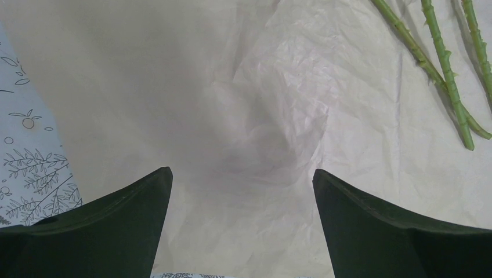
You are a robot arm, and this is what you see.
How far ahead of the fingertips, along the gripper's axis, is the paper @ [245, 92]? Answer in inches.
2.3 inches in the pointing direction.
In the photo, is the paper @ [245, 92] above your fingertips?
Yes.
